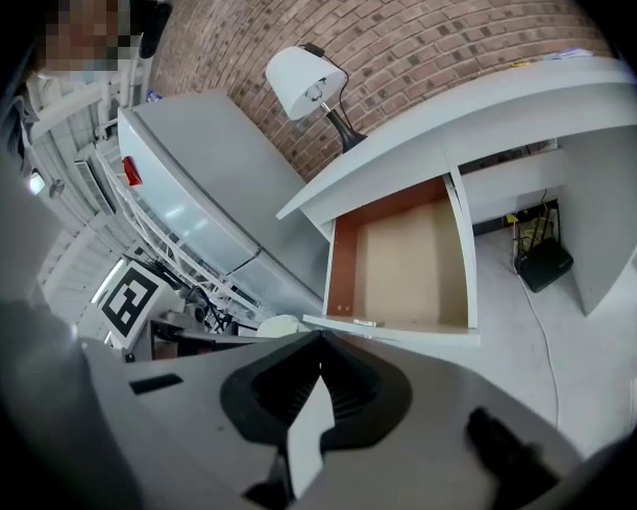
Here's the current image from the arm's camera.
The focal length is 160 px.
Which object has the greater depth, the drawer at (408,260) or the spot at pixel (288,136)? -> the spot at pixel (288,136)
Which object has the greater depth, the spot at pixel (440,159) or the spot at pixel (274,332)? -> the spot at pixel (274,332)
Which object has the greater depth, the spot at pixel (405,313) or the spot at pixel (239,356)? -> the spot at pixel (405,313)
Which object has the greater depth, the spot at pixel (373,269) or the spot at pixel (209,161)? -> the spot at pixel (209,161)
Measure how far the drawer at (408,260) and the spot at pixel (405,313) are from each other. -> about 4.7 inches
